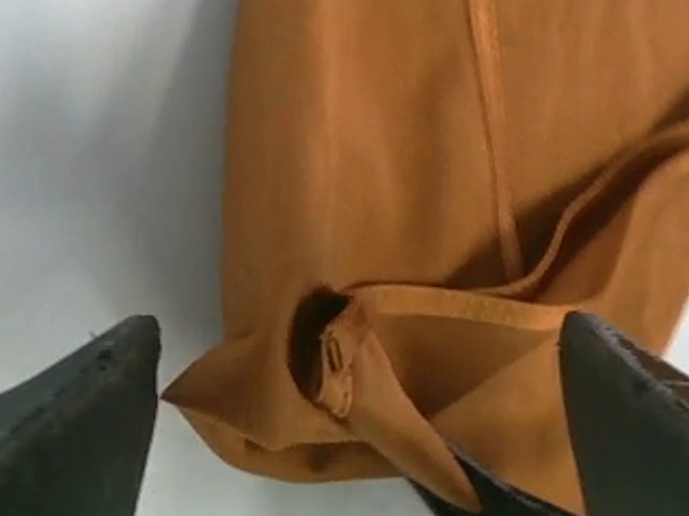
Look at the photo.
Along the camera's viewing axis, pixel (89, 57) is 16.7 cm out.
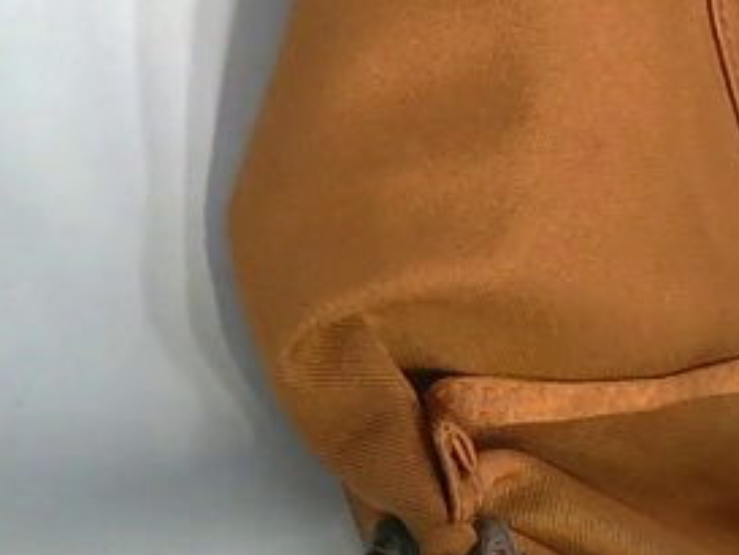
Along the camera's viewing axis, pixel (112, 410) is 12.5 cm out.
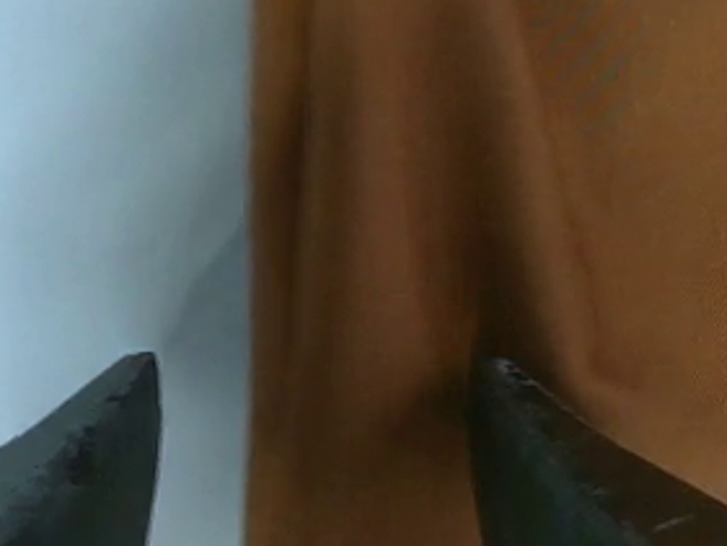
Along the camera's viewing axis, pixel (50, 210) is 16.1 cm out.
